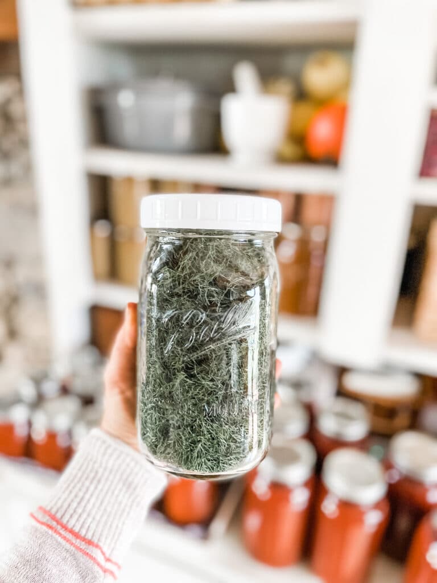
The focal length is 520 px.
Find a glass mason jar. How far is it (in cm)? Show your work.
Pixel: (207, 332)
Edges: (202, 476), (214, 194)
Apparent size = sqrt((214 - 202)^2 + (476 - 194)^2) = 282 px
Actual size: about 19.2 cm
Distance = focal length * actual size / apparent size = 520 * 19.2 / 282 = 35.4 cm
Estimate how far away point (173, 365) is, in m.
0.356
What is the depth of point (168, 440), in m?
0.363
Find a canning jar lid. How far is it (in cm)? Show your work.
Pixel: (211, 212)
Edges: (141, 210), (280, 214)
Apparent size = sqrt((280 - 141)^2 + (214 - 210)^2) = 139 px
Actual size: about 9.2 cm
Distance = focal length * actual size / apparent size = 520 * 9.2 / 139 = 34.4 cm
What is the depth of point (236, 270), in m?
0.356
